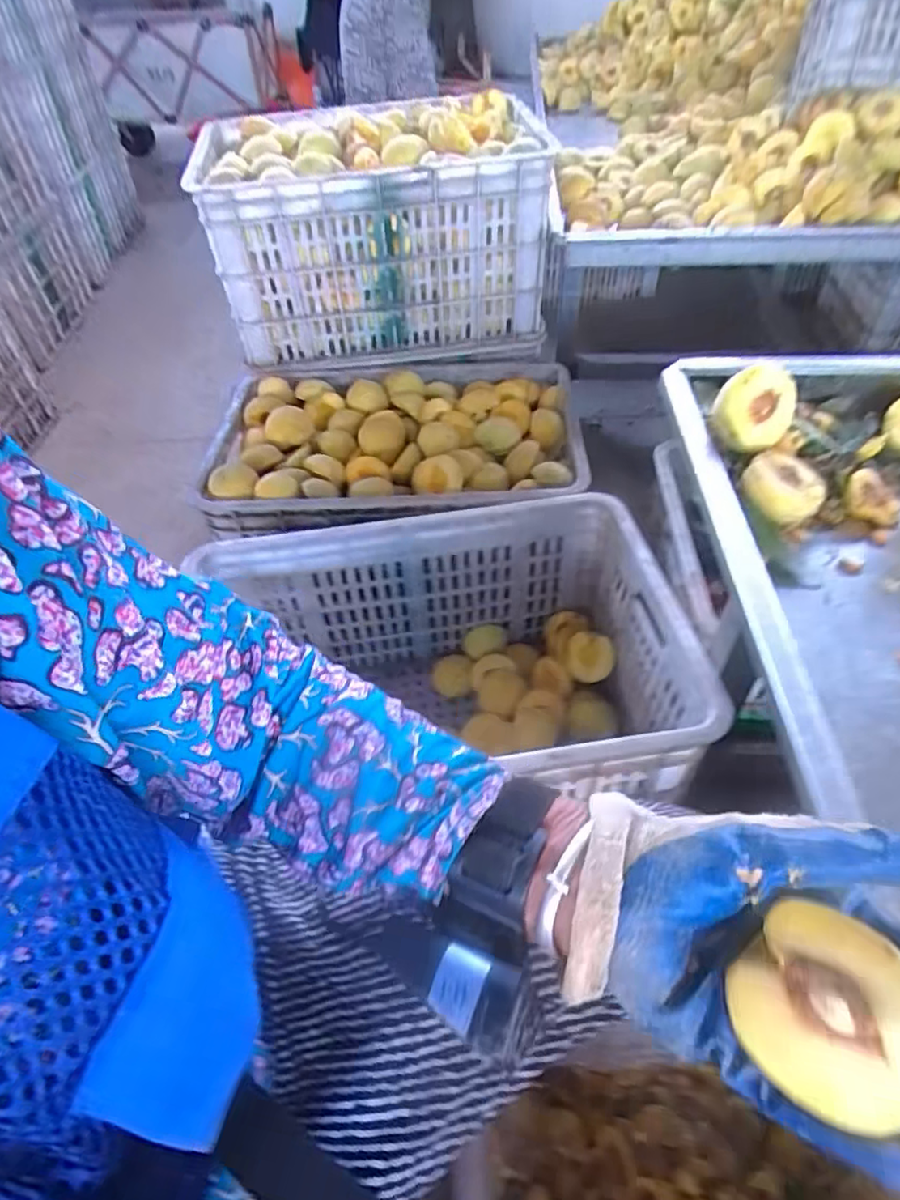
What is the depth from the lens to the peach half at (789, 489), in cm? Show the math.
Edge pixels: (751, 459), (816, 515)
Physical size across the view ≈ 7.3 cm
Size in the image = √((816 − 751)² + (515 − 459)²) = 86 px
Focal length ≈ 640 px
Depth = focal length × physical size ÷ size in the image = 640 × 7.3 ÷ 86 = 54.3 cm
